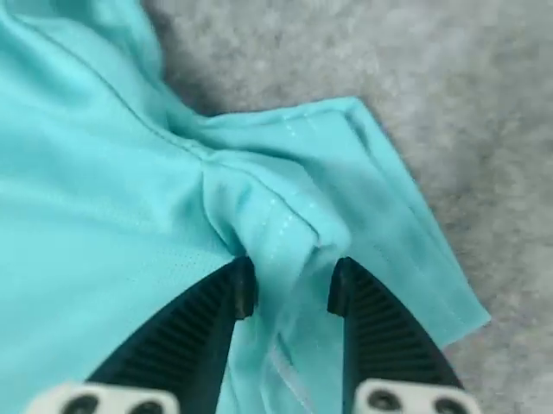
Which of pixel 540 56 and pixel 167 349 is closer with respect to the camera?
pixel 167 349

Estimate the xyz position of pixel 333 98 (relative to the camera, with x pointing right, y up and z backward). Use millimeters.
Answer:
(20, 34, -128)

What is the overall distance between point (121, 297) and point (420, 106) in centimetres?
12.4

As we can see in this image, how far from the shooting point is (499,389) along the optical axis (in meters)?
0.185

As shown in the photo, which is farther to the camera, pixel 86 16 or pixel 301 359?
pixel 301 359

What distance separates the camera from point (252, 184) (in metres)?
0.123

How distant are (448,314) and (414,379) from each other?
77mm

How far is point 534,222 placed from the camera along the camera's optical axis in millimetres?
154

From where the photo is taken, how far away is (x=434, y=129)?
13.7 cm

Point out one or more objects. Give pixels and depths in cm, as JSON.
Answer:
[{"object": "teal shirt", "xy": [104, 198], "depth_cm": 12.9}]

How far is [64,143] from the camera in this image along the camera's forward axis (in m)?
0.123

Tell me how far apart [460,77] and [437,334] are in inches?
3.66

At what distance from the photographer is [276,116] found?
12.5cm

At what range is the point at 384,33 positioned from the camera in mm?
125

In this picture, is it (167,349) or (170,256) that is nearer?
(167,349)

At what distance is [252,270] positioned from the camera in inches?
5.18

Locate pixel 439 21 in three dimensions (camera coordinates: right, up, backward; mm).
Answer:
(53, 58, -125)

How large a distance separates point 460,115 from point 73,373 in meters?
0.166
